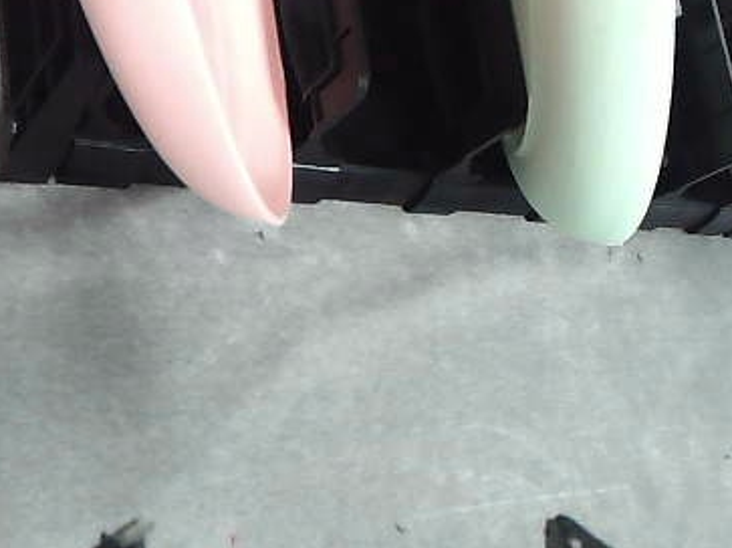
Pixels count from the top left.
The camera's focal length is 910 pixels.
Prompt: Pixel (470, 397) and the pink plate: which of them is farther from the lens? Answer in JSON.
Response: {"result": "pixel (470, 397)"}

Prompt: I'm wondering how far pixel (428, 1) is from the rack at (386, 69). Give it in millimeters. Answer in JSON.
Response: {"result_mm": 32}

